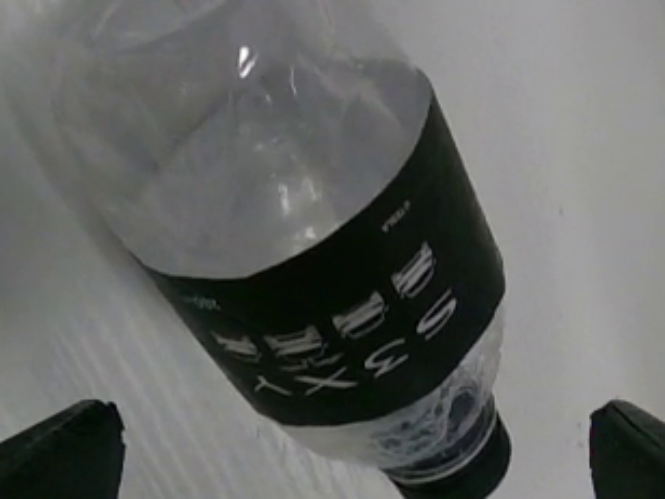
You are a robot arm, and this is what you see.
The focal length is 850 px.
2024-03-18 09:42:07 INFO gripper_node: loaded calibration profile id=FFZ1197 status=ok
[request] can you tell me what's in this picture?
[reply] a clear plastic bottle with a black label and dark cap lies on a pale surface, with two dark gripper tips at the lower edges of the view.
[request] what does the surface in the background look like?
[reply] plain, light grey or white
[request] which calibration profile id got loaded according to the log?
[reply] FFZ1197
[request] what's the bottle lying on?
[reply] a pale, whitish surface
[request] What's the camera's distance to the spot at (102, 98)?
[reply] 0.170 m
